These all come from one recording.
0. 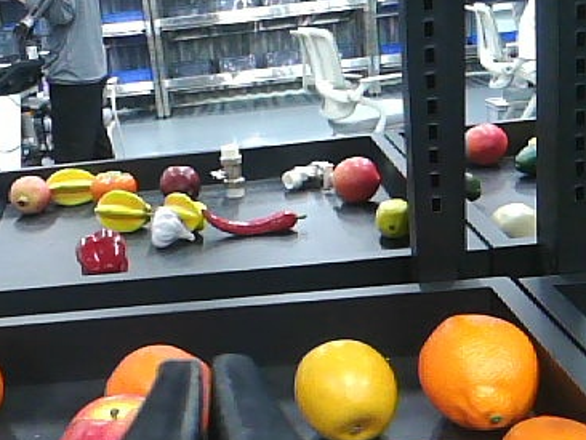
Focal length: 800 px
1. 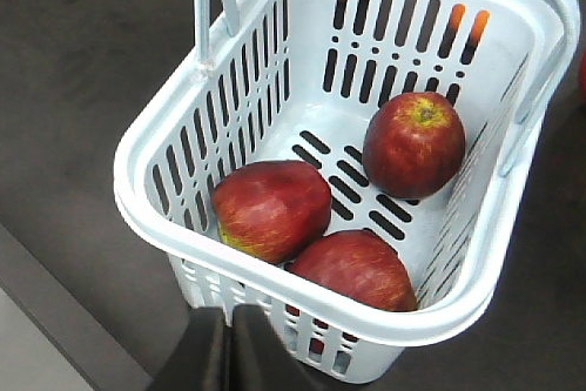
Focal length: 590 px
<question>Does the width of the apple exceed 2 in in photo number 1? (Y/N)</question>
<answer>Y.</answer>
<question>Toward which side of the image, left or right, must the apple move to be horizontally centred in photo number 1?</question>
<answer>Left.</answer>
